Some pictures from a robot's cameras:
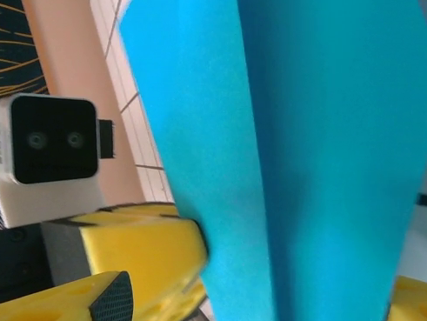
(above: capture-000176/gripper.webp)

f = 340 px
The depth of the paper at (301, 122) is 8.1 centimetres.
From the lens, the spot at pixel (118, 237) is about 11.3 centimetres away.
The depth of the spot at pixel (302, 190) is 8.3 centimetres.
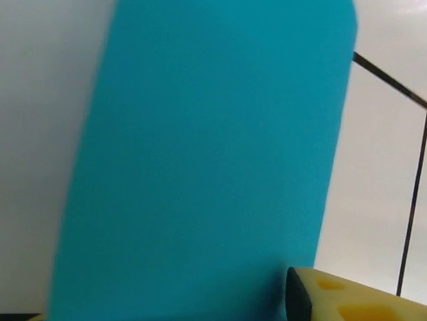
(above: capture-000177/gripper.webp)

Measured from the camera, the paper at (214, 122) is 9.4 centimetres away.
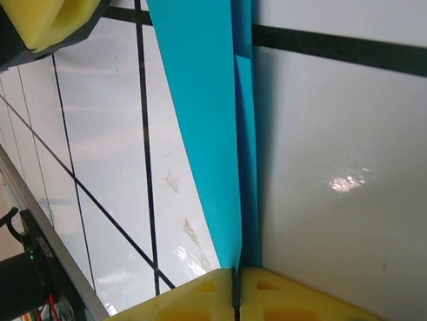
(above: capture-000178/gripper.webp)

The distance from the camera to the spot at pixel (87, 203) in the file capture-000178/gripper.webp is 21.0 centimetres.
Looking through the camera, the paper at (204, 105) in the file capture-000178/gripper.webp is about 8.6 centimetres away.
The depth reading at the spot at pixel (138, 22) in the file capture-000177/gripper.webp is 8.4 centimetres.
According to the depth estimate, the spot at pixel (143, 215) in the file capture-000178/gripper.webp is 14.4 centimetres from the camera.
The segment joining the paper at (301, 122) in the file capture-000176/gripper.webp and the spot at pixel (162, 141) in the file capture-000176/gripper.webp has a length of 6.1 centimetres.
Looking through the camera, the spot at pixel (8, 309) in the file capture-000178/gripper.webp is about 34.7 centimetres away.
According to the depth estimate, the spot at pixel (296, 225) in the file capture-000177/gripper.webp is 11.1 centimetres from the camera.
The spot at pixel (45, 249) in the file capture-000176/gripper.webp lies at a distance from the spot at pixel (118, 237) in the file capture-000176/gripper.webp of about 6.2 centimetres.
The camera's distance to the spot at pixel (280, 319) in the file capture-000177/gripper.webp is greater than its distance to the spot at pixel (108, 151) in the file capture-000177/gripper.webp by 2.8 centimetres.
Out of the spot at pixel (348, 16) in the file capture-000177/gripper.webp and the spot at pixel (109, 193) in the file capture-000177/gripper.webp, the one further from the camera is the spot at pixel (348, 16) in the file capture-000177/gripper.webp.
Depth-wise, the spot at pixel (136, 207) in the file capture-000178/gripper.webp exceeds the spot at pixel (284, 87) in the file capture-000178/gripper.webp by 8.1 centimetres.
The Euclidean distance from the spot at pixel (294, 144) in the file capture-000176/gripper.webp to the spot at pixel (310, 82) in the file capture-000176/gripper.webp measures 1.5 centimetres.
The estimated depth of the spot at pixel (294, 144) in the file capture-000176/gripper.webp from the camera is 8.3 centimetres.
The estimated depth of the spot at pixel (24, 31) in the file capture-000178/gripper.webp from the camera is 8.8 centimetres.
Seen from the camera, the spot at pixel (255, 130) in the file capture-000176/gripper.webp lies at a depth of 8.9 centimetres.
